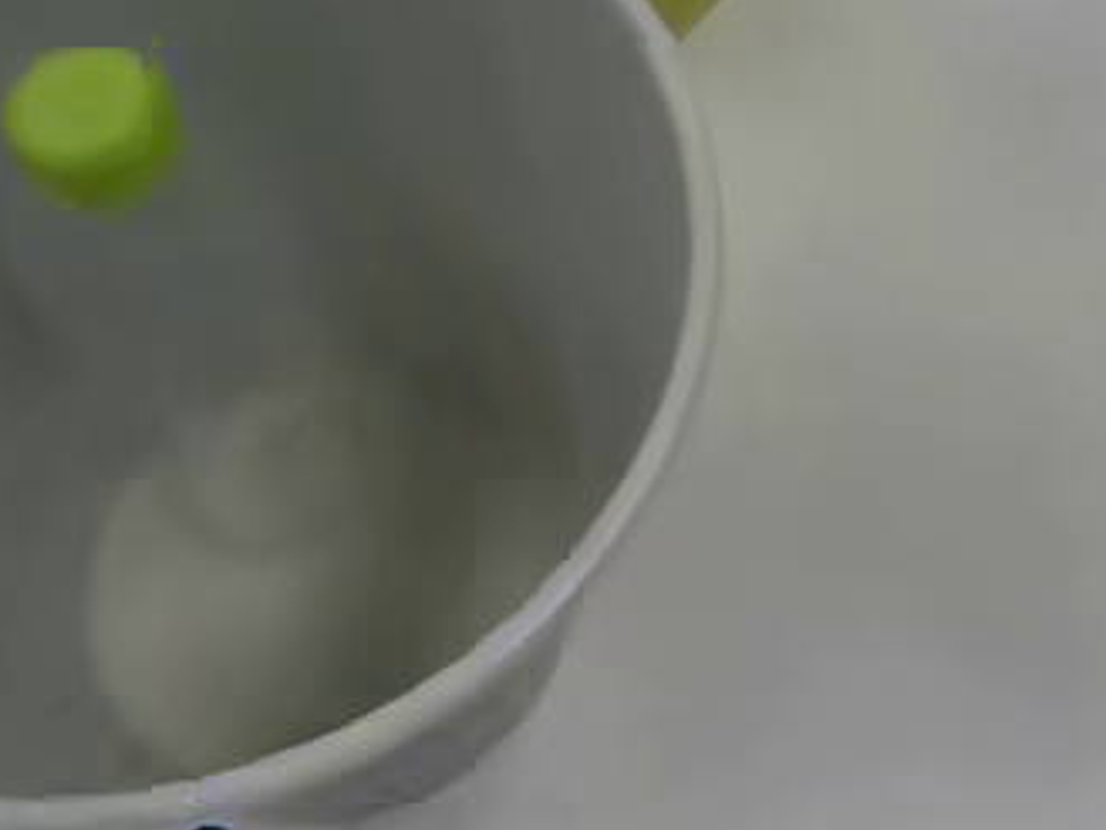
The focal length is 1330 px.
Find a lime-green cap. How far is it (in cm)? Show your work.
Pixel: (102, 123)
Opposite edges: (92, 48), (92, 207)
Size in pixels = 207 - 48 = 159 px
Actual size ≈ 3.4 cm
Distance from the camera = focal length * actual size / size in pixels = 1330 * 3.4 / 159 = 28.4 cm
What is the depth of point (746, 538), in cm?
46.2
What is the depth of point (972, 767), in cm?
44.4
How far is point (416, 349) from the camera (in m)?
0.441
